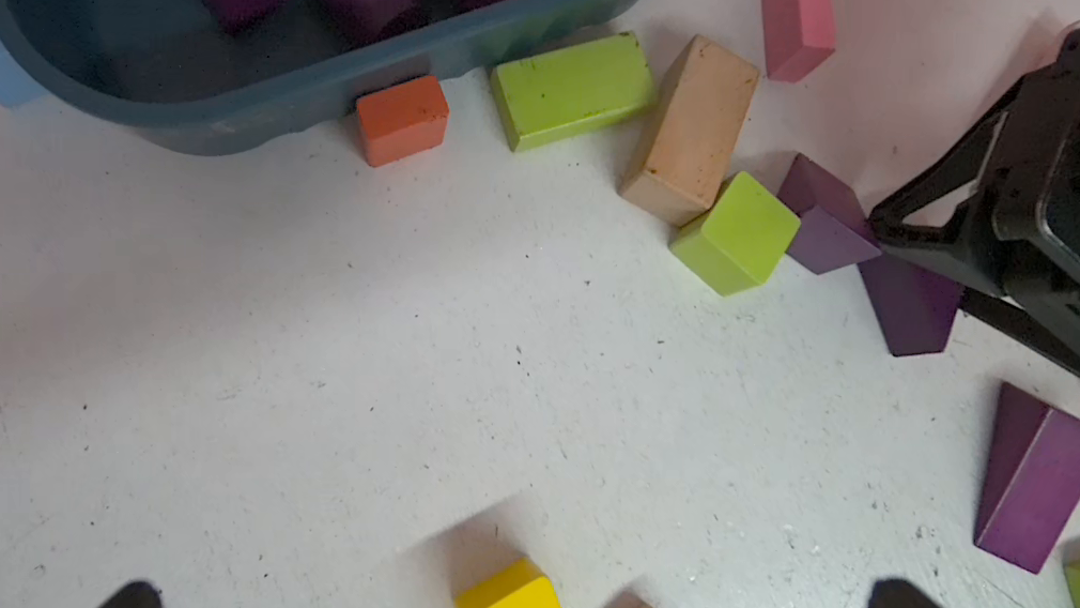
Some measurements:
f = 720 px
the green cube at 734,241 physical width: 3.8 cm
